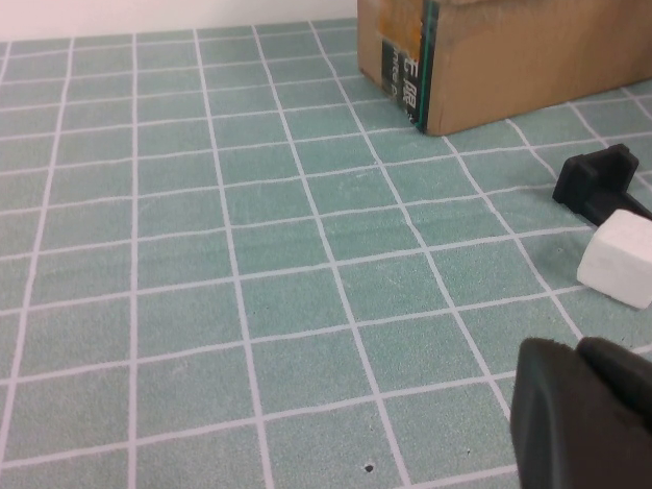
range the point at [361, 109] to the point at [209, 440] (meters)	0.262
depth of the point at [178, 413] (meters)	0.250
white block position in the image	[623, 257]
